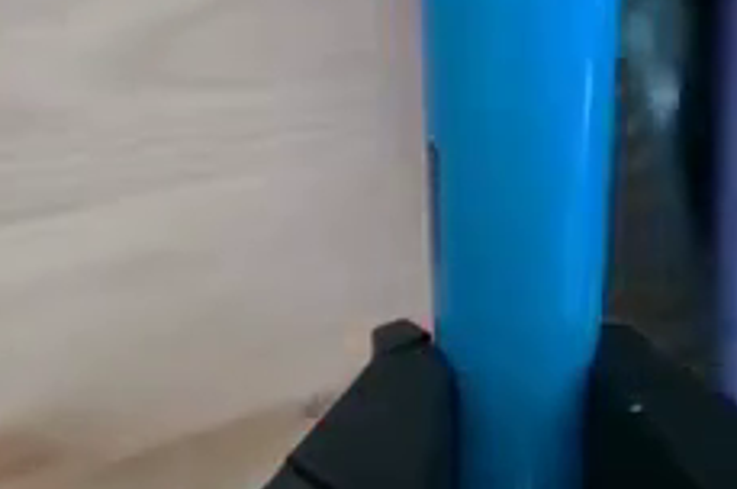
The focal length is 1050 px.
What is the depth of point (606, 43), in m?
0.089
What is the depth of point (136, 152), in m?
0.199
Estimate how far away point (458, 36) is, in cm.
8.9
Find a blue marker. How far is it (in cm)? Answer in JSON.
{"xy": [522, 175], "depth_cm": 8.8}
